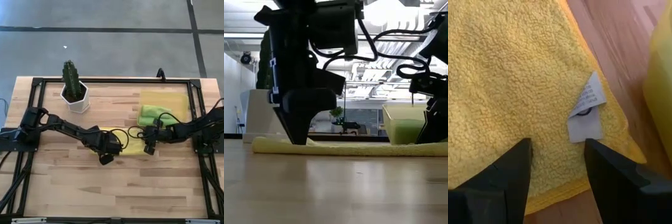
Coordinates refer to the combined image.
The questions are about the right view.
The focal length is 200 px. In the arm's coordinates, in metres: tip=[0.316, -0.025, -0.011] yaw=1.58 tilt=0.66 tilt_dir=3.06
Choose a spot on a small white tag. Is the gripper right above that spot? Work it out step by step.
Small white tag: pixel (586, 113)
Where the gripper would land: (560, 147)
Gap right in the picture ≈ 0.014 m
Gap up in the picture ≈ 0.019 m
Picture right, in the arm's axes = (cos(yaw), sin(yaw)) = (cos(1.58), sin(1.58)) = (-0.009, 1.000)
Picture up, in the arm's axes = (-sin(yaw), cos(yaw)) = (-1.000, -0.009)
Move = gap right × picture right + gap up × picture up = 0.014 × (-0.009, 1.000) + 0.019 × (-1.000, -0.009) = (-0.019, 0.014) m
Goal = tip + move = (0.316, -0.025) + (-0.019, 0.014) = (0.297, -0.011) m
Distance to move = √((-0.019)² + 0.014²) = 0.024 m
Lined up (within 0.02 m)? 0.024 ≥ 0.02, so no
